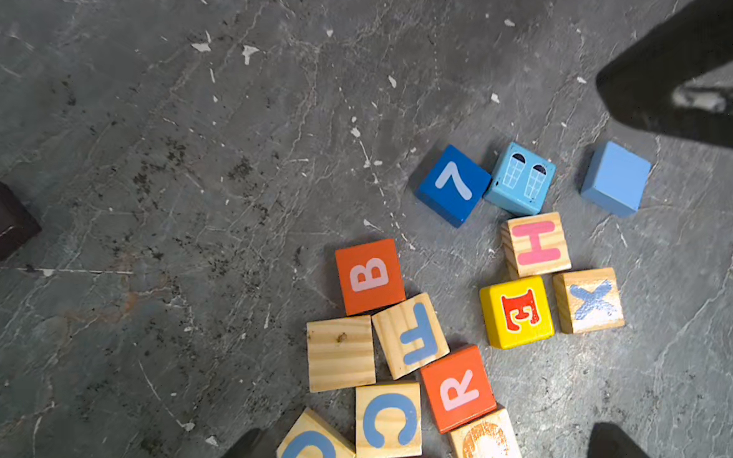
In this image, the depth of point (351, 259) is roughly 20.7 cm.
Point (622, 224) appears at a camera distance of 22.6 cm.
The straight-line distance between point (50, 345) and point (329, 108) is 16.6 cm.
